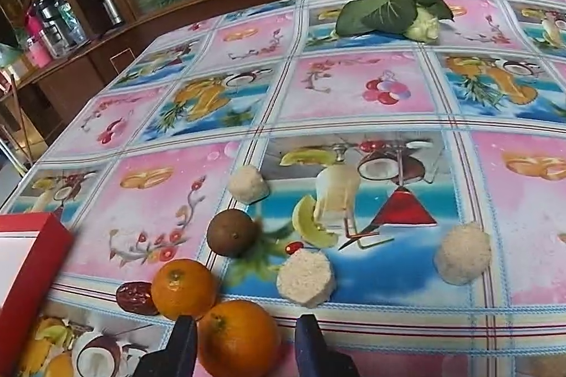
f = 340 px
From where the picture was taken, the leafy green vegetable is about 278 mm away.
Width-wise, the brown round fruit comes in at 26 mm.
Of the brown round fruit and the orange, the more remote from the camera is the brown round fruit.
The camera sees the dark date at a depth of 171 mm.
